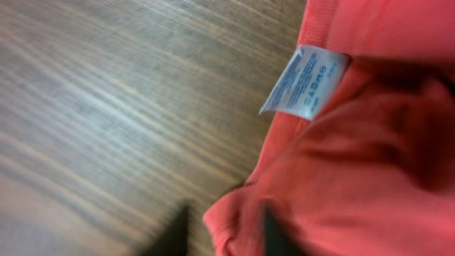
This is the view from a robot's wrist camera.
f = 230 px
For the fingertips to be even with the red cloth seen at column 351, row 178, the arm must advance 22 mm.
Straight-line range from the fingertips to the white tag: 73 mm.
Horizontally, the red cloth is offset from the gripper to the right.
